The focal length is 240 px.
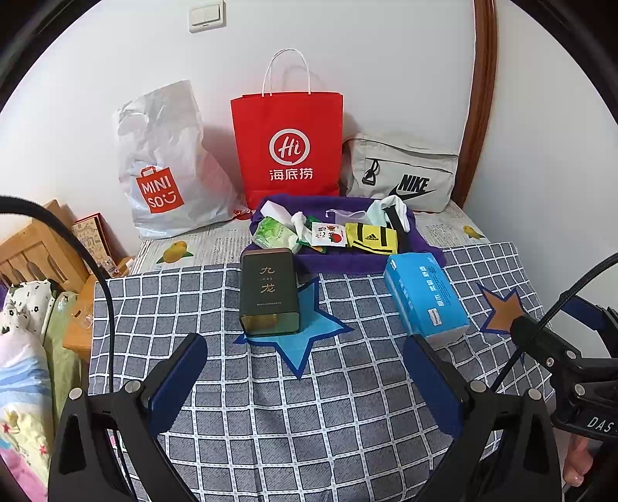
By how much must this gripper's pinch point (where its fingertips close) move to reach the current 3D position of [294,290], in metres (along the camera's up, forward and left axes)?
(0.004, 0.191, 0.014)

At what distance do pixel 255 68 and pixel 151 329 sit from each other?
60.9 cm

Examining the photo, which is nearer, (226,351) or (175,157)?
(226,351)

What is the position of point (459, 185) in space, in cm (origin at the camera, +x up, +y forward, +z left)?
(30.8, 70.6, -57.0)

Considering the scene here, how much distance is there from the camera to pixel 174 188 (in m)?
0.390

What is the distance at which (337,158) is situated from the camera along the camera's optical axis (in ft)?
1.591

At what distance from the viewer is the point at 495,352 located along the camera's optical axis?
0.285 metres

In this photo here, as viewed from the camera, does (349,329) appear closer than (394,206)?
Yes

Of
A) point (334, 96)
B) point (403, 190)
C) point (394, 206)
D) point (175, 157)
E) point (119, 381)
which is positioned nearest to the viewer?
point (119, 381)

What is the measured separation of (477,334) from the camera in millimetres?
316

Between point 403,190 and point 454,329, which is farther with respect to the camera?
point 403,190

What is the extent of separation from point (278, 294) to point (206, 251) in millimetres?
236

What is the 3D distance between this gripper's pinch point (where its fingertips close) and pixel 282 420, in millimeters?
197

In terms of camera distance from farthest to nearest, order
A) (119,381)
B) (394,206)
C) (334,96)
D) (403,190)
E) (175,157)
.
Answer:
(403,190), (394,206), (334,96), (175,157), (119,381)

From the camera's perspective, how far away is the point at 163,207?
0.411 m

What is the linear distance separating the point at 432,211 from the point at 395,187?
0.153 m

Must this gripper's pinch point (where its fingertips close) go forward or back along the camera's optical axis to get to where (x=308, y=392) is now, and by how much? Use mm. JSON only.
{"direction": "forward", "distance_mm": 145}

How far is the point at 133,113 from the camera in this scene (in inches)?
10.07

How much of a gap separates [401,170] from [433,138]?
27.7 cm

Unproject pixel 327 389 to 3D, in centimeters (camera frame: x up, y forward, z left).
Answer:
(-15.7, 27.8, -2.9)

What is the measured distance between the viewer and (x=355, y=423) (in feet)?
0.803

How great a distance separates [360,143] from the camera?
0.498m

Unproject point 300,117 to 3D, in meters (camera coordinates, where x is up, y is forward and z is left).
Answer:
(0.306, 0.411, 0.009)

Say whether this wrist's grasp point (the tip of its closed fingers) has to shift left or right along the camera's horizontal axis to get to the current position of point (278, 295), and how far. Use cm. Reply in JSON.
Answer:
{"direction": "left", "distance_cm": 3.5}

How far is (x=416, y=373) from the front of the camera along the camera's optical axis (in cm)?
9.2

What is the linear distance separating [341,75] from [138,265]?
0.672 m

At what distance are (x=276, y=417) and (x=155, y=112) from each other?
0.498 meters
